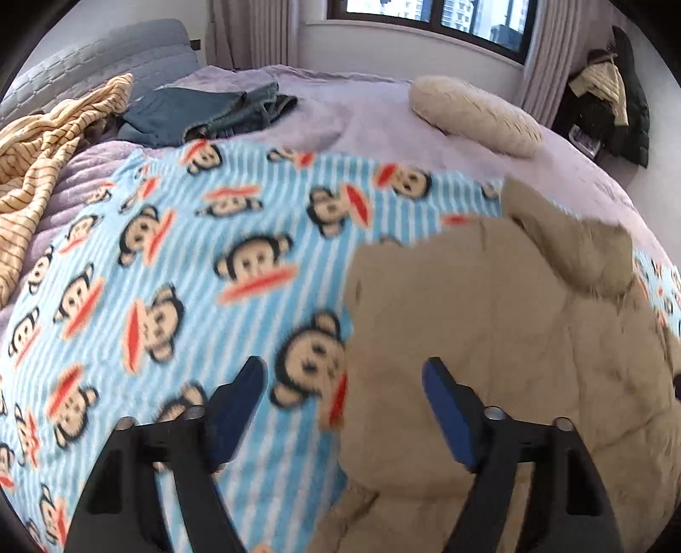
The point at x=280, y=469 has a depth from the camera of 13 centimeters.
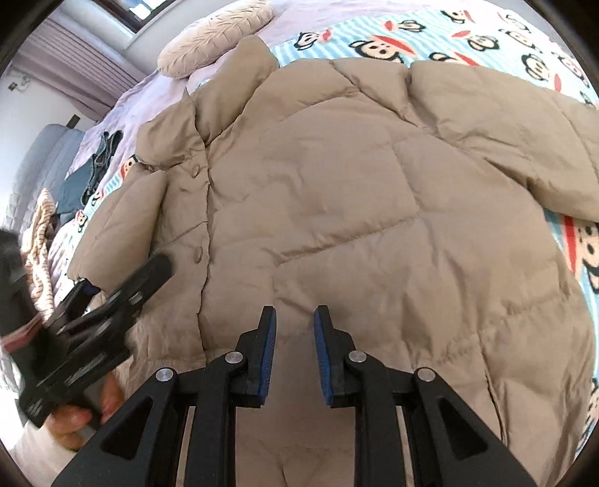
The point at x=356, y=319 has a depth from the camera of 11 centimeters.
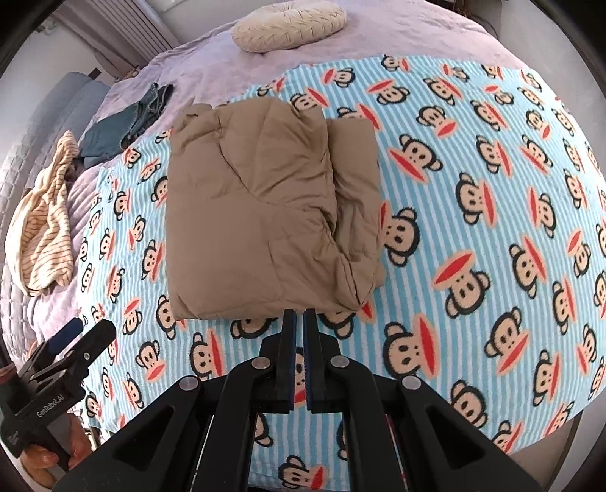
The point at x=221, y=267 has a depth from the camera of 22 centimeters.
